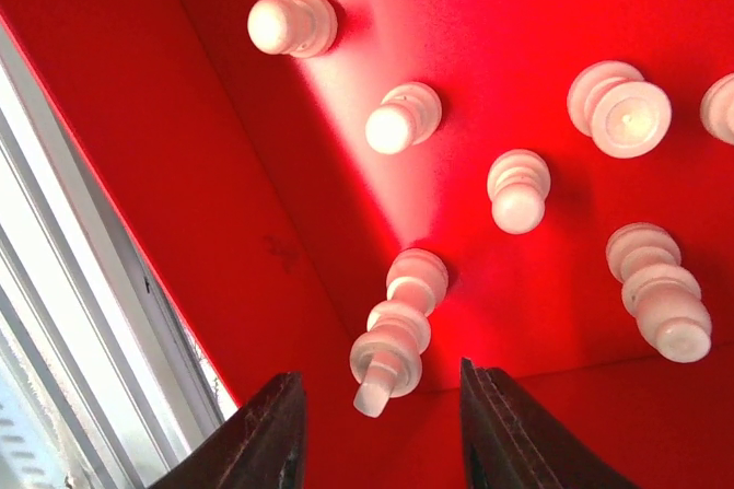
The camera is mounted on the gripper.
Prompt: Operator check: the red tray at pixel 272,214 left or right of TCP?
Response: Left

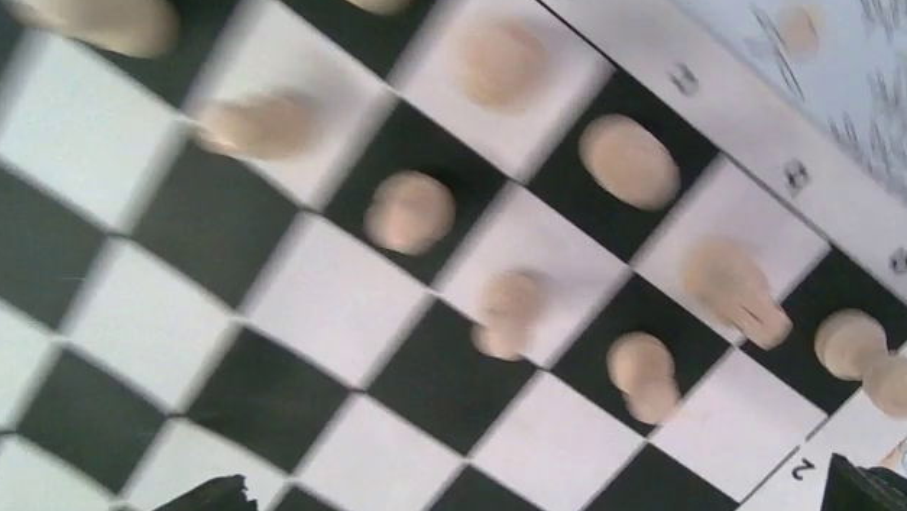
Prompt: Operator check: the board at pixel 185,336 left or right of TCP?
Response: Left

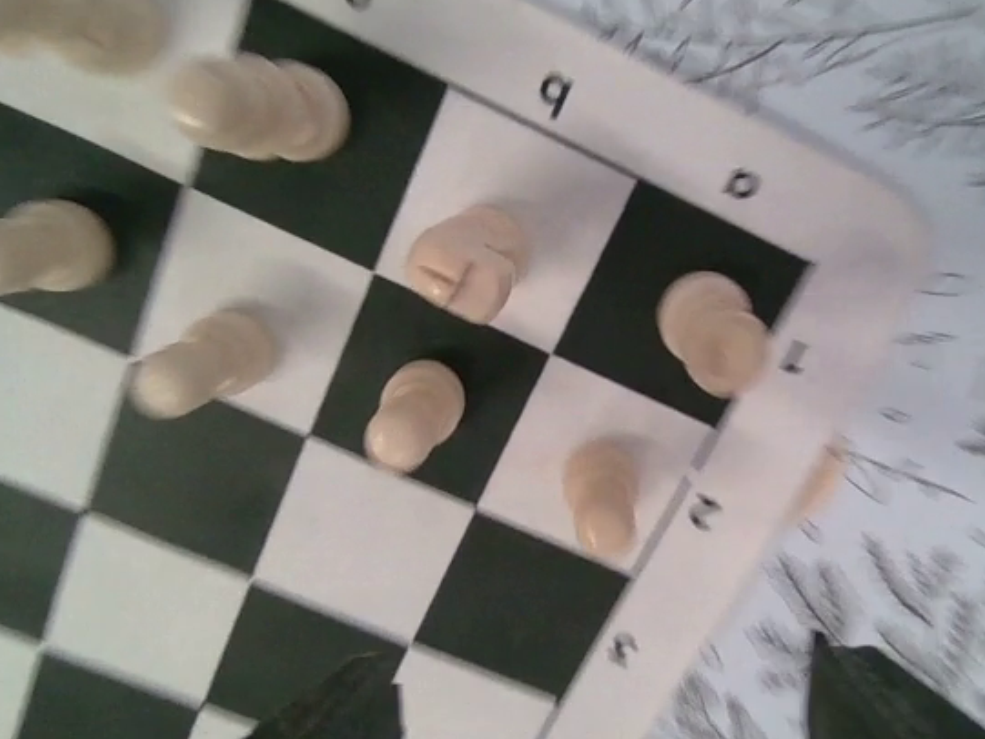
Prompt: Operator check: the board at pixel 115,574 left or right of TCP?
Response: Left

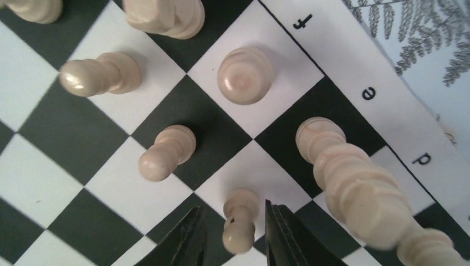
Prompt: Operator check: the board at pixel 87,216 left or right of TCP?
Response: Left

